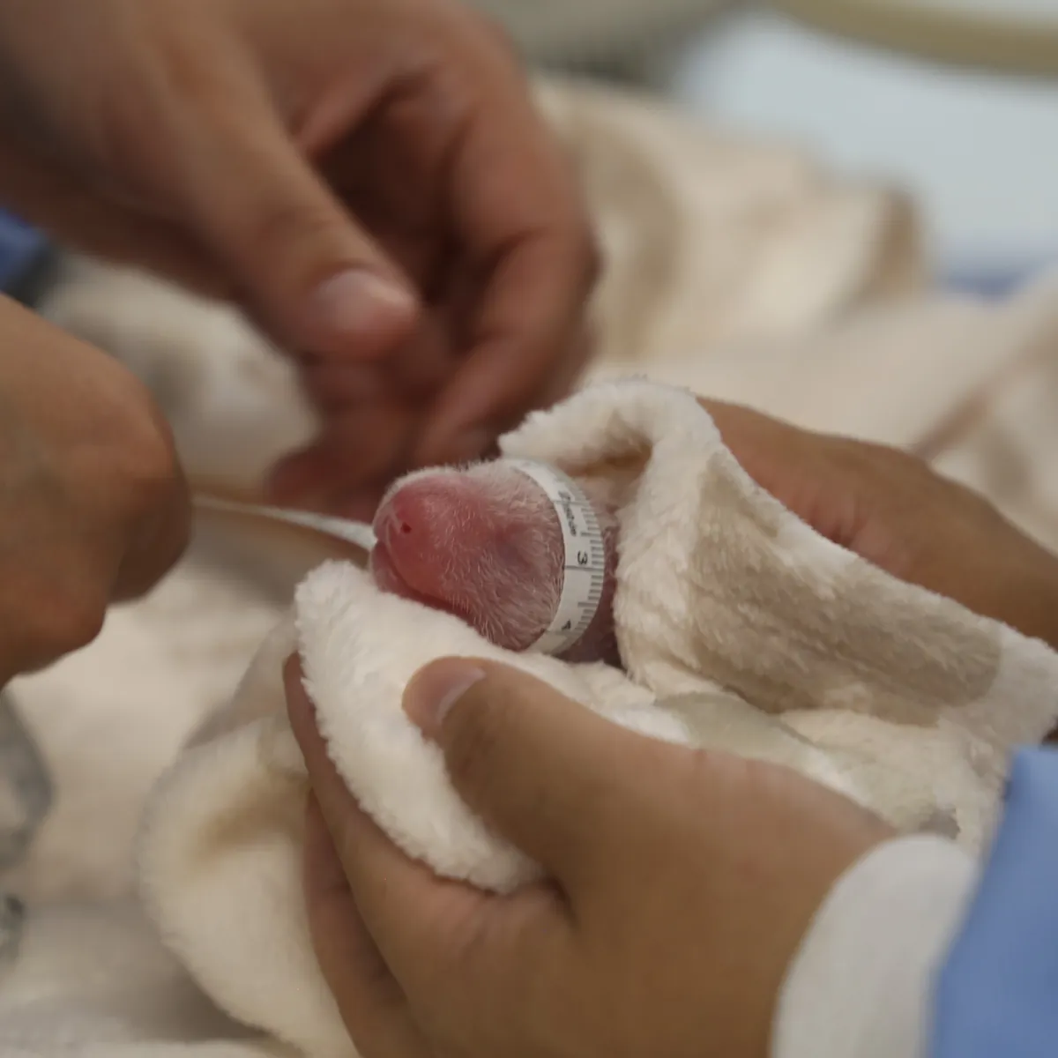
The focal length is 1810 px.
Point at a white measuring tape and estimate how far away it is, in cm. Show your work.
Location: (572, 545)
Edge pixels: (195, 497), (604, 564)
Size in pixels = sqrt((604 - 195)^2 + (564 - 497)^2) = 414 px
Real size: about 6.4 cm
Distance from the camera = focal length * real size / size in pixels = 1810 * 6.4 / 414 = 28.0 cm
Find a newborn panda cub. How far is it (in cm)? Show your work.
Location: (491, 552)
Edge pixels: (379, 508), (612, 603)
Size in pixels = sqrt((612 - 379)^2 + (603 - 508)^2) = 252 px
Real size: about 3.8 cm
Distance from the camera = focal length * real size / size in pixels = 1810 * 3.8 / 252 = 27.3 cm
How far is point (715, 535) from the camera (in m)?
0.279
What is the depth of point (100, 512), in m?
0.286
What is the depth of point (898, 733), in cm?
27.9
